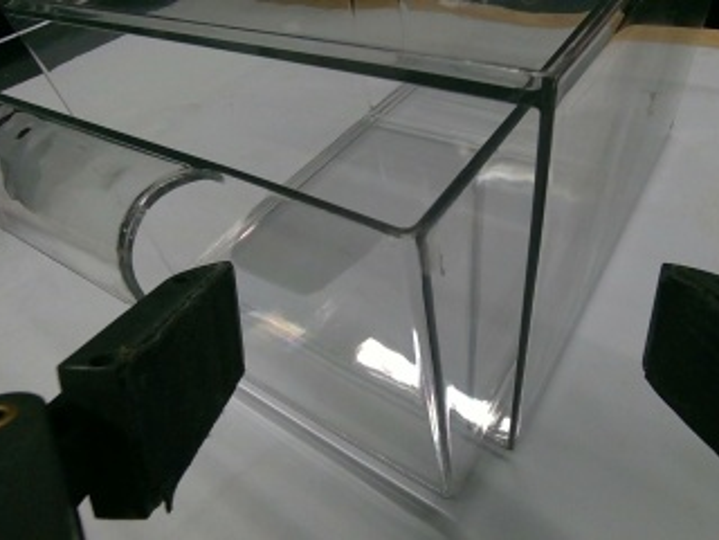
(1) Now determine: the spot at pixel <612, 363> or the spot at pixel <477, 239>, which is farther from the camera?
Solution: spot at pixel <612, 363>
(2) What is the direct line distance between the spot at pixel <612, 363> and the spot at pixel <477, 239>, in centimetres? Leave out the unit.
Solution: 11.5
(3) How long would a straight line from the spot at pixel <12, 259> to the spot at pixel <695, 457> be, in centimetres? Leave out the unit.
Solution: 29.9
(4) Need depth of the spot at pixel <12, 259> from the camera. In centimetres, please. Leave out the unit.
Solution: 25.5
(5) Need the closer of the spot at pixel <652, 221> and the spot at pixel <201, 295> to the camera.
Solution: spot at pixel <201, 295>
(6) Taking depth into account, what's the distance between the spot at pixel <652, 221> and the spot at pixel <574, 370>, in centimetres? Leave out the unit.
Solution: 8.2
